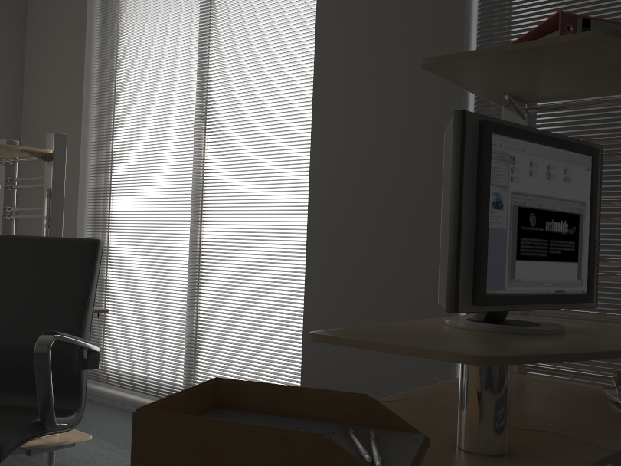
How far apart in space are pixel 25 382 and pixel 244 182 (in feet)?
6.61

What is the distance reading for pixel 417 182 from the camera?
303 cm

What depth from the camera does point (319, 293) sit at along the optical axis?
332 centimetres

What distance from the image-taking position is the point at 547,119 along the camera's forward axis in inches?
109

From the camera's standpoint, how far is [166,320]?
14.0 ft

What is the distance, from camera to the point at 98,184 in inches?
185

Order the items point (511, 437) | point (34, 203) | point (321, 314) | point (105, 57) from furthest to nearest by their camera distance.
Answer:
1. point (34, 203)
2. point (105, 57)
3. point (321, 314)
4. point (511, 437)

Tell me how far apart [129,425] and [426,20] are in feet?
8.74

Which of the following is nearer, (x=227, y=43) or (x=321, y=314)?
(x=321, y=314)

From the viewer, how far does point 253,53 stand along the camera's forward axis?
3.79 metres

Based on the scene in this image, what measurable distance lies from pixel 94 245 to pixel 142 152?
7.79ft

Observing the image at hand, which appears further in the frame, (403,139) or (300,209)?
(300,209)

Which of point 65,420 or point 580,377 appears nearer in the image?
point 580,377

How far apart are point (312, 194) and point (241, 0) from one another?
1.30 metres

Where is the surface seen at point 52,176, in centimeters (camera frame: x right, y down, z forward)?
(-126, -28, 328)

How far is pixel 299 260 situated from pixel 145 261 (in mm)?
1234

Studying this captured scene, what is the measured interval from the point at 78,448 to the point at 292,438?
9.80 ft

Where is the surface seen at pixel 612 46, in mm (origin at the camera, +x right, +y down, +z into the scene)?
(587, -362, 1353)

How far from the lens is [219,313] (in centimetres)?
382

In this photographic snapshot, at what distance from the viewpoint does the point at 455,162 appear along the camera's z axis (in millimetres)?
1271

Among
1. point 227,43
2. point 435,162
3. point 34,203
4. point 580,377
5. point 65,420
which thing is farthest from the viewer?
point 34,203

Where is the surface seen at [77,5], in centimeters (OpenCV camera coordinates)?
(-164, -160, 472)

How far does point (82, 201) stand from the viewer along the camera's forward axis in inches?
183
